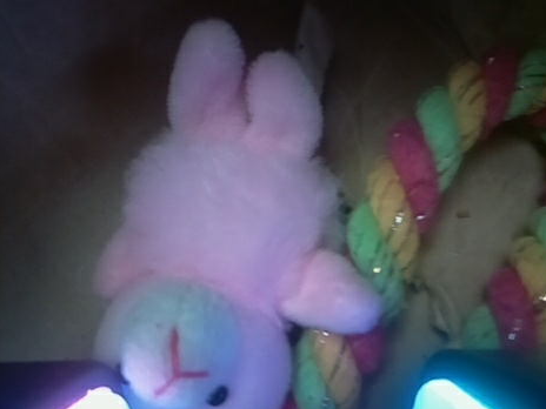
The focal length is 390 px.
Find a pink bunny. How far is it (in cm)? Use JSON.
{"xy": [217, 259], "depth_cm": 6.8}
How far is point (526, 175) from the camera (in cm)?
9.9
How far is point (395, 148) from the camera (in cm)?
8.1
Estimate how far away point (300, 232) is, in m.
0.071
